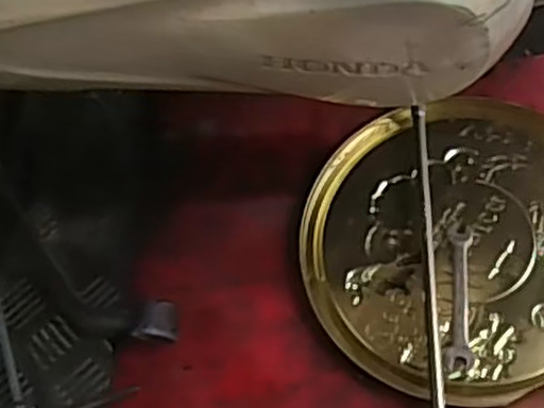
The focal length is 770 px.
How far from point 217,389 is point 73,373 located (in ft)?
0.393

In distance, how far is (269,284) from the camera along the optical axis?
0.630 metres

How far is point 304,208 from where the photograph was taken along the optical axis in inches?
25.64

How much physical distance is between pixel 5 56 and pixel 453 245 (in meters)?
0.364

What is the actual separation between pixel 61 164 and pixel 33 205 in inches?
1.81

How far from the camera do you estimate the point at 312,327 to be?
0.608 m

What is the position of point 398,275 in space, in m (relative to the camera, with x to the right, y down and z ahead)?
(0.101, 0.057, 0.607)

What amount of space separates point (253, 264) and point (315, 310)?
0.224ft

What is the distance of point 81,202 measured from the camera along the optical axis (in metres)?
0.712

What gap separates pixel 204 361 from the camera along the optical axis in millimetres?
610

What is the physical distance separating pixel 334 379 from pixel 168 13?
0.323 m

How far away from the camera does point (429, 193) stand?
0.623m

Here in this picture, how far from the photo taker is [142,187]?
2.331 feet

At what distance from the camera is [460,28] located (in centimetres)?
37.1

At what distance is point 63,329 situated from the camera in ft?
2.134

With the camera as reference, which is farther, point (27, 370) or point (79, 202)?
point (79, 202)

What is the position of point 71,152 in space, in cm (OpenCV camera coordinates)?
(-18.7, -4.8, 73.5)

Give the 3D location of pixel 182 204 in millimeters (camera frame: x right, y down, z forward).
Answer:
(-80, 1, 693)

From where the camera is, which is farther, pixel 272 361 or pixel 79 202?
pixel 79 202

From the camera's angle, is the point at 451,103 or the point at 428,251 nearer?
the point at 428,251

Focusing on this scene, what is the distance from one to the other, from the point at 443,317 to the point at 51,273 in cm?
32.4
